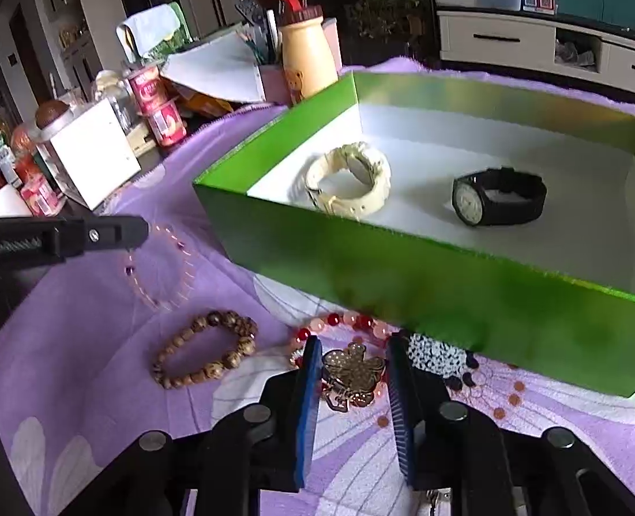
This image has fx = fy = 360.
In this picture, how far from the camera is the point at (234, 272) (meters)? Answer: 0.252 meters
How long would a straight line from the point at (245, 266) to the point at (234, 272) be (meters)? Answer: 0.010 meters
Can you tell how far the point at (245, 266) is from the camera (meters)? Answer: 0.250 meters
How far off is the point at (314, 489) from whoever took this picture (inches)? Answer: 5.5 inches
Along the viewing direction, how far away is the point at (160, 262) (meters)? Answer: 0.284 meters
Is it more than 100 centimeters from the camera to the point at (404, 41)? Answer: Yes
